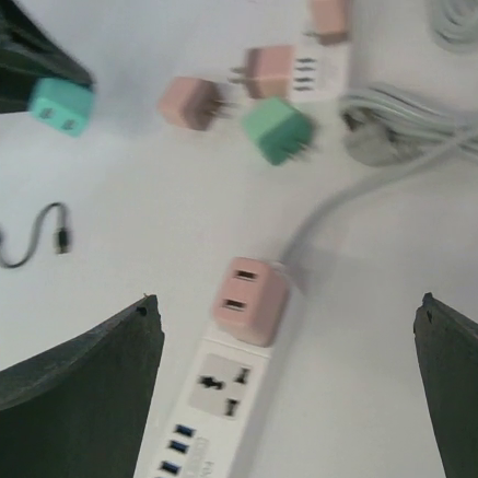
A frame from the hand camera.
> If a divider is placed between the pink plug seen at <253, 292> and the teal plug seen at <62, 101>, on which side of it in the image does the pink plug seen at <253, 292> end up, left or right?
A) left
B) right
B
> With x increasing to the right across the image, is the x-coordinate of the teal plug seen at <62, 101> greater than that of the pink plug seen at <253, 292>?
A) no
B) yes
A
